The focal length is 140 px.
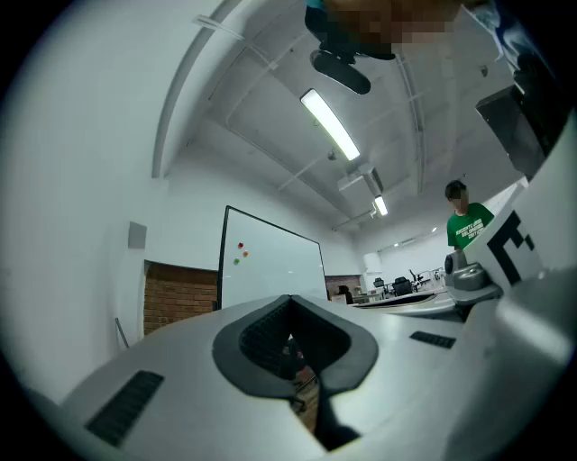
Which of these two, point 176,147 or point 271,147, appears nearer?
point 176,147

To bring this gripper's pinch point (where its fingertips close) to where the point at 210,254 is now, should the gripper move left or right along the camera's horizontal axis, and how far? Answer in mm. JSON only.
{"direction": "left", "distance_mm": 841}

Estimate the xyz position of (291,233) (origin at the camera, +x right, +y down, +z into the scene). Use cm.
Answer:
(2.1, 3.1, 128.6)

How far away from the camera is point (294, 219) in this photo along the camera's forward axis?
105.88 inches

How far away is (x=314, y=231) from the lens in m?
3.126

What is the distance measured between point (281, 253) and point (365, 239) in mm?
4722

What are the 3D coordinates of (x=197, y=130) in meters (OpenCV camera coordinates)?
(-1.247, -1.373, 1.399)

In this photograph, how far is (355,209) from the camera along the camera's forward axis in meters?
3.873

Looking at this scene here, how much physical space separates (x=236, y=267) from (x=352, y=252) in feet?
15.925

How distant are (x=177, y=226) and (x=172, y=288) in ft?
1.981

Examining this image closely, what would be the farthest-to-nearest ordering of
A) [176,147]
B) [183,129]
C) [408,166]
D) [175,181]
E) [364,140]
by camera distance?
1. [408,166]
2. [364,140]
3. [175,181]
4. [176,147]
5. [183,129]

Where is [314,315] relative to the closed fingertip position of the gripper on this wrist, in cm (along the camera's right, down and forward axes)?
(0.7, -0.1, -3.5)

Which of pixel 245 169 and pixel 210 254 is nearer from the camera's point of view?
pixel 210 254

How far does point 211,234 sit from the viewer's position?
4.552 feet

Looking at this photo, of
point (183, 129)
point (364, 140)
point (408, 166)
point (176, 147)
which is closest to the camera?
point (183, 129)

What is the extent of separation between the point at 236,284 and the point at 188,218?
1.040 m

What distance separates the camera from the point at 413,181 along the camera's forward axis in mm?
2953

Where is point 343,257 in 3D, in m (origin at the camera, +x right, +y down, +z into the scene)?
(1.619, 0.836, 3.922)

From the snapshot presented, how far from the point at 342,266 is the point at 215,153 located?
12.799ft

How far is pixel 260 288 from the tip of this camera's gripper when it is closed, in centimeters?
78.0

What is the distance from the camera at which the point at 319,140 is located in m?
1.932

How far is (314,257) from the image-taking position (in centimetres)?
146.9

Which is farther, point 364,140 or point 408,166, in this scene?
point 408,166

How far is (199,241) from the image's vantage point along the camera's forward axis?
126.4 cm

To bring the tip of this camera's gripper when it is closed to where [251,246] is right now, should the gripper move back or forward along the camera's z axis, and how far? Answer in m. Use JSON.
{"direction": "forward", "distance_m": 0.757}

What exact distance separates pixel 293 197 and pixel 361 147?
170.7 cm

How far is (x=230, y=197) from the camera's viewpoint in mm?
1737
